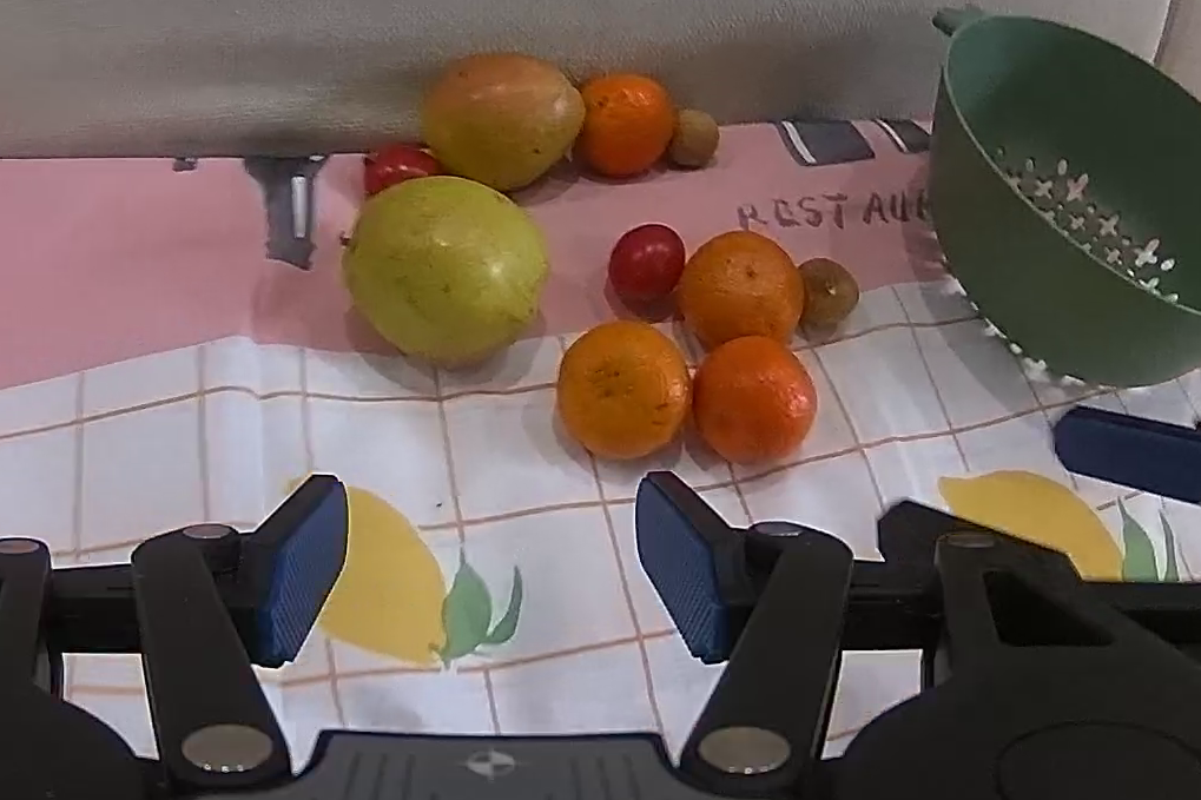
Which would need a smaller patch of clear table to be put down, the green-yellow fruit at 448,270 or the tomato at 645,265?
the tomato

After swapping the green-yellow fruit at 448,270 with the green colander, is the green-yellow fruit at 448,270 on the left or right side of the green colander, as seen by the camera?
right

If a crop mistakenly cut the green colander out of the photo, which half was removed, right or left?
right

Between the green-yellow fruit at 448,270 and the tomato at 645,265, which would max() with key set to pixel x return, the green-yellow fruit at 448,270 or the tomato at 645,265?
the tomato

